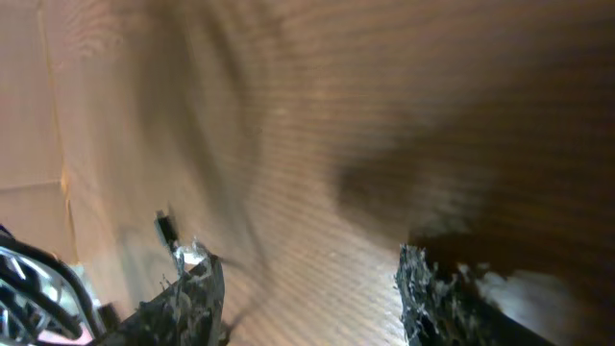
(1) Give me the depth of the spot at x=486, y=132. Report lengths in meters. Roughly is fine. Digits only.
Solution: 0.07
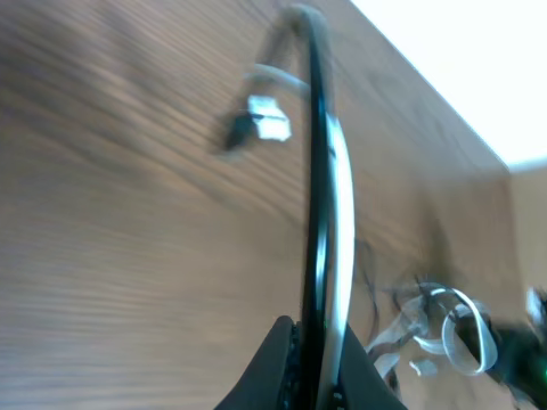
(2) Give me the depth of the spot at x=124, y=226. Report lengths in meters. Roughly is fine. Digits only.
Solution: 0.26
